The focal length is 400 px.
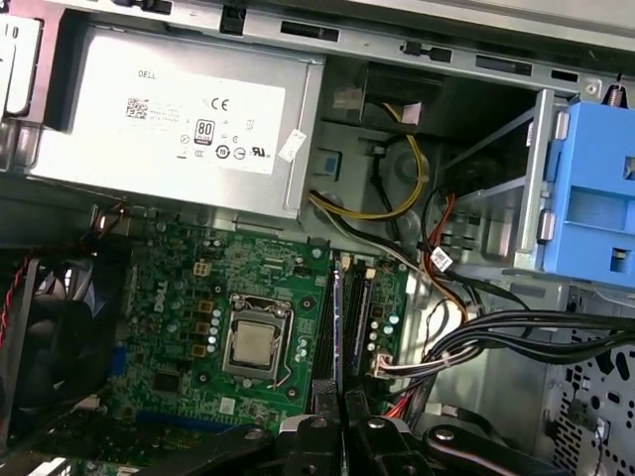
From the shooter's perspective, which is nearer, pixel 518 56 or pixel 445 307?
pixel 518 56

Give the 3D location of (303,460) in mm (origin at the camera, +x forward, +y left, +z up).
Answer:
(87, 3, -49)

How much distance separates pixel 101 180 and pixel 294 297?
0.18 metres

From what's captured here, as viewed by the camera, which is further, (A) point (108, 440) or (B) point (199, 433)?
(B) point (199, 433)

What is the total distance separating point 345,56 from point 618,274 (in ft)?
0.52

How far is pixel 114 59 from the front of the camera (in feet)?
0.62

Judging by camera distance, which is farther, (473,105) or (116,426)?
(116,426)

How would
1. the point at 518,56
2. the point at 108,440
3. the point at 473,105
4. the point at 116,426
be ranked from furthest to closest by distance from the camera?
1. the point at 116,426
2. the point at 108,440
3. the point at 473,105
4. the point at 518,56

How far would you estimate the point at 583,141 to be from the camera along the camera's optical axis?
178mm

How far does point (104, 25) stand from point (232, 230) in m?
0.18

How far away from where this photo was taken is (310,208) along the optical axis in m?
0.34

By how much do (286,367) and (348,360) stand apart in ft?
0.17

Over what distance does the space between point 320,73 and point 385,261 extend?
6.82 inches

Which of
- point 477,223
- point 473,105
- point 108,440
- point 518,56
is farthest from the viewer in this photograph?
point 477,223

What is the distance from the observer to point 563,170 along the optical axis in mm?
182

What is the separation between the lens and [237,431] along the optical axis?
10.3 cm

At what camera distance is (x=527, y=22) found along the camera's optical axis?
0.568ft

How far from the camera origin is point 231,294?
0.33 m

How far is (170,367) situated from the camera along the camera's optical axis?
0.33m

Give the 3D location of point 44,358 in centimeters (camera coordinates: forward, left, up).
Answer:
(21.2, 14.8, -6.3)

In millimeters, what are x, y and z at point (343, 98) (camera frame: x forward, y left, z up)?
(259, -19, 95)

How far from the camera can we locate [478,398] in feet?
1.14
